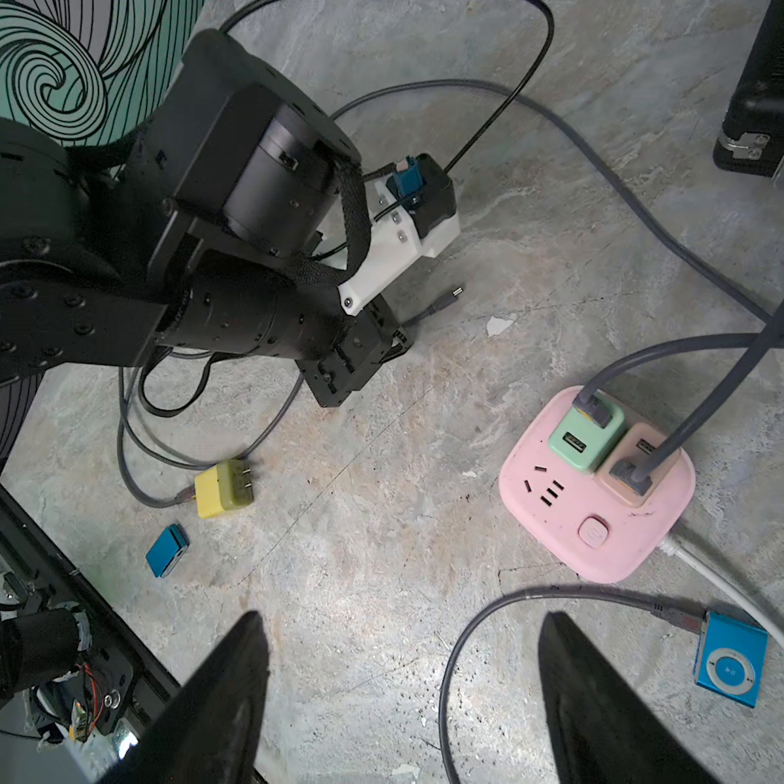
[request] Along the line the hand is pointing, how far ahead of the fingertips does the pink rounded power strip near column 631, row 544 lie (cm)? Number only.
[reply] 13.7
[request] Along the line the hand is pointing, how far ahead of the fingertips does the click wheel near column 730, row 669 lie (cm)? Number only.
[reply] 9.7
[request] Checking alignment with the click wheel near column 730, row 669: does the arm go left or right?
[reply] right
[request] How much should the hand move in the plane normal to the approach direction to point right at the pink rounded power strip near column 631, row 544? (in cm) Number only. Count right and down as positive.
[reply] [14.1, 11.0]
